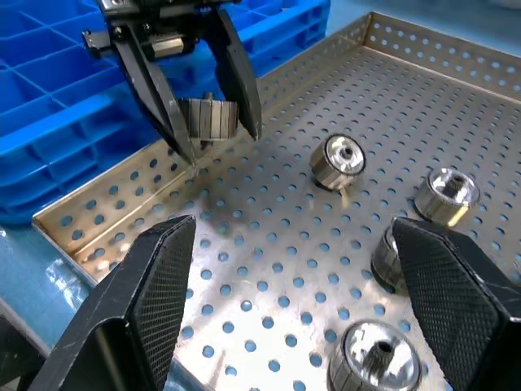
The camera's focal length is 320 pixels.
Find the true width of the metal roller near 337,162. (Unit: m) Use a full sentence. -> The breadth of the metal roller near 337,162 is about 0.041 m.
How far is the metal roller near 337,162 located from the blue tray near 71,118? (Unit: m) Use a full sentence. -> The segment joining the metal roller near 337,162 and the blue tray near 71,118 has a length of 0.167 m.
